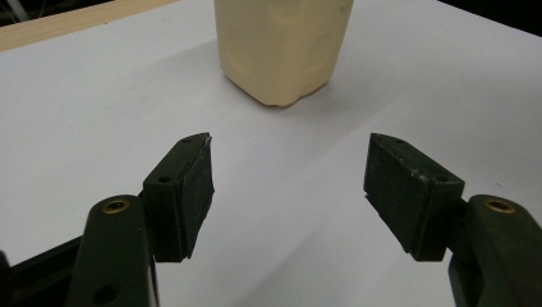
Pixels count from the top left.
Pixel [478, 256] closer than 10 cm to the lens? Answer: Yes
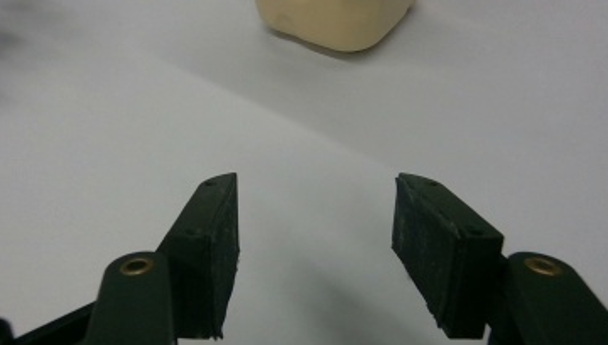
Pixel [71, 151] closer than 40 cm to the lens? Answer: Yes
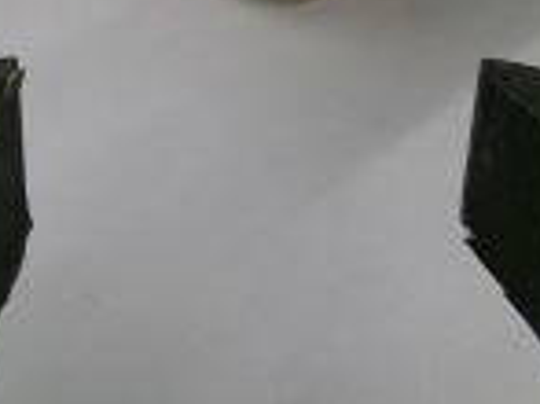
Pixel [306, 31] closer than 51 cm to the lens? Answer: Yes
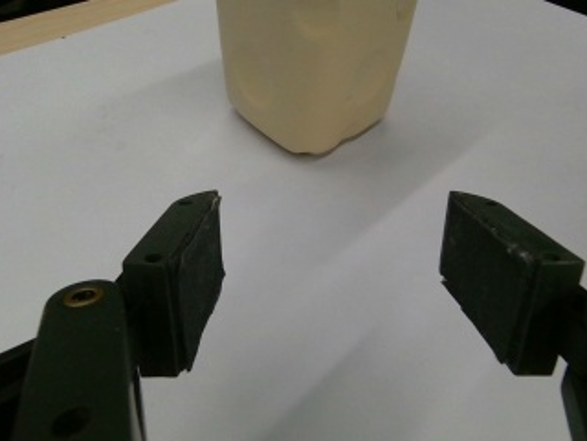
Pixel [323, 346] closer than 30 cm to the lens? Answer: Yes
